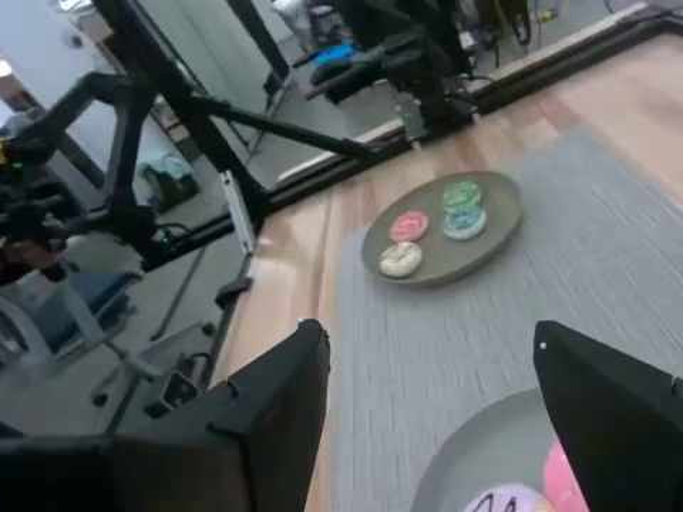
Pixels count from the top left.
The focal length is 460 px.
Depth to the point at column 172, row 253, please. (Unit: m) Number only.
0.941
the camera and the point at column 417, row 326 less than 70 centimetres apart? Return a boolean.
true
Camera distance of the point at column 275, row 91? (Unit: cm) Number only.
492.6
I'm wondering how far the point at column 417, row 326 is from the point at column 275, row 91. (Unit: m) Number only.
4.879
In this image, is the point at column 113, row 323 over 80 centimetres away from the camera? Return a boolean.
true
